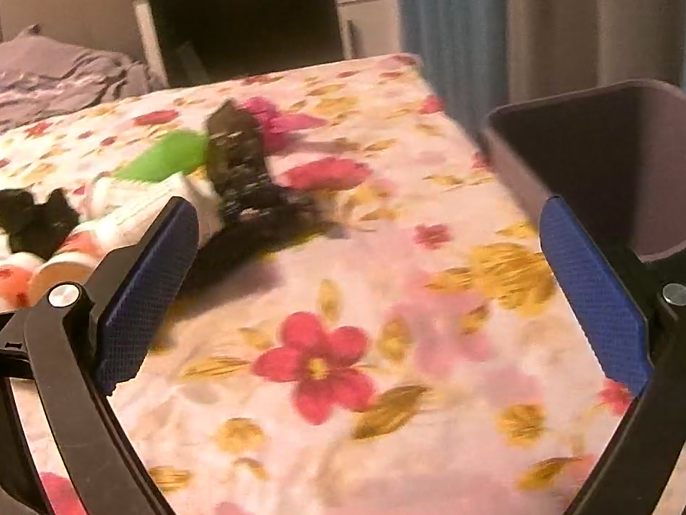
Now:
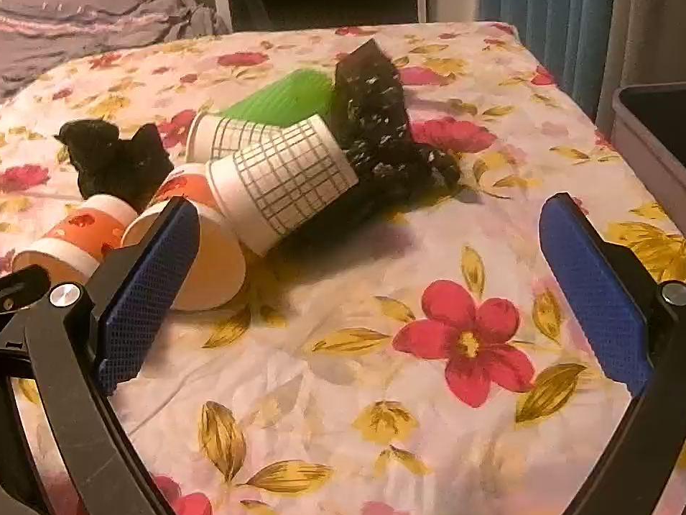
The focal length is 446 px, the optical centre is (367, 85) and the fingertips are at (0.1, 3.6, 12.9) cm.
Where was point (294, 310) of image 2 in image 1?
[173, 341]
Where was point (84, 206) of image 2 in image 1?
[5, 262]
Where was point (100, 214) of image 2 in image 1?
[17, 268]
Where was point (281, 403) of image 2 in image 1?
[158, 419]
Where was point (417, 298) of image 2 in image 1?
[276, 328]
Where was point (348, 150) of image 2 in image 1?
[222, 198]
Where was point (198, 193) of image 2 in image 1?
[88, 246]
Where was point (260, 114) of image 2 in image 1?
[144, 173]
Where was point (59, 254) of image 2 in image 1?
out of view
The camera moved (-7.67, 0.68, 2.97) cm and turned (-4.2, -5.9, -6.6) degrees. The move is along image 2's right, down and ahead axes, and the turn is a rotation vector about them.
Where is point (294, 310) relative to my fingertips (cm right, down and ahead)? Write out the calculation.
In image 1: (173, 341)
Lens distortion: too large to triangulate
Estimated depth ≈ 22.9 cm
Right of the camera ≈ -4.2 cm
Down from the camera ≈ 12.9 cm
From the fingertips = (right, down, depth) − fingertips = (-4.2, 12.9, 22.9) − (0.1, 3.6, 12.9) = (-4.3, 9.3, 10.0) cm
Between the fingers? no
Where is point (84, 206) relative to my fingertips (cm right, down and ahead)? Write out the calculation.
In image 1: (5, 262)
Lens distortion: too large to triangulate
Estimated depth ≈ 22.8 cm
Right of the camera ≈ -17.6 cm
Down from the camera ≈ 7.5 cm
From the fingertips = (right, down, depth) − fingertips = (-17.6, 7.5, 22.8) − (0.1, 3.6, 12.9) = (-17.7, 3.9, 9.9) cm
Between the fingers? no
